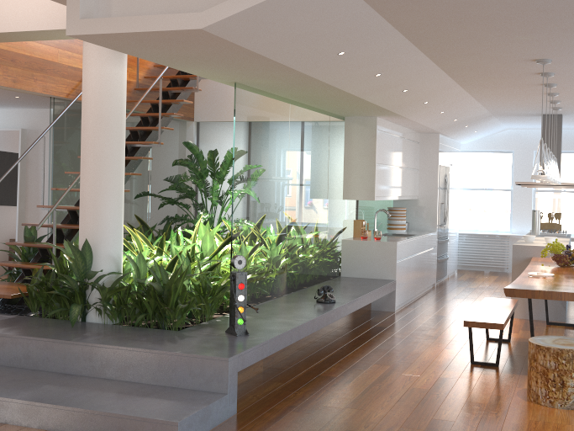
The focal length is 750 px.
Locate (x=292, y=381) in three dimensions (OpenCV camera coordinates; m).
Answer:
(0.05, 1.21, 5.49)

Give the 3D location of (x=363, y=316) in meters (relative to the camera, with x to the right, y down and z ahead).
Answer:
(0.86, 1.12, 8.32)

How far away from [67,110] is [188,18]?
13.9ft

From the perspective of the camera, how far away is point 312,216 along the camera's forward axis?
789cm

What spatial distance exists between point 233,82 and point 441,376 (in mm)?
2878

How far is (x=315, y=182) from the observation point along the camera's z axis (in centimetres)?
795

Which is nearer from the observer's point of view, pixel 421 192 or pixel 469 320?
pixel 469 320

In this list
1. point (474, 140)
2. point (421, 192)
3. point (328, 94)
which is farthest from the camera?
point (474, 140)

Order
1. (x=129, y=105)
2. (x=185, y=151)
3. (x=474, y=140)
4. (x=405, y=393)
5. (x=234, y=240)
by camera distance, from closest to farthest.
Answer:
1. (x=405, y=393)
2. (x=234, y=240)
3. (x=129, y=105)
4. (x=185, y=151)
5. (x=474, y=140)

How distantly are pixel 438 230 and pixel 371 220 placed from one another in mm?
1442

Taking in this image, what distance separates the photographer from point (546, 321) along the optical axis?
796 centimetres

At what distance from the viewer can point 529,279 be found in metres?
6.09

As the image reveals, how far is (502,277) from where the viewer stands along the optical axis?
1227cm

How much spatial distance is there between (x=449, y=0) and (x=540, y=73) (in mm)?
2831

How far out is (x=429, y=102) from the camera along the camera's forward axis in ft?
26.7

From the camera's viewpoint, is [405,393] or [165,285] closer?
[405,393]

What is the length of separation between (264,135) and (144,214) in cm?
322

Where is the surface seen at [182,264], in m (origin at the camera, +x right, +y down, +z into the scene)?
(-0.76, 0.36, 5.53)

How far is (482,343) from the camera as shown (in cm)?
692

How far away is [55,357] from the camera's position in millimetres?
5080

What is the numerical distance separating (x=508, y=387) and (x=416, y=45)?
2.63 metres

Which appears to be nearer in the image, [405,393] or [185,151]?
[405,393]

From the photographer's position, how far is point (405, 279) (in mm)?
9071
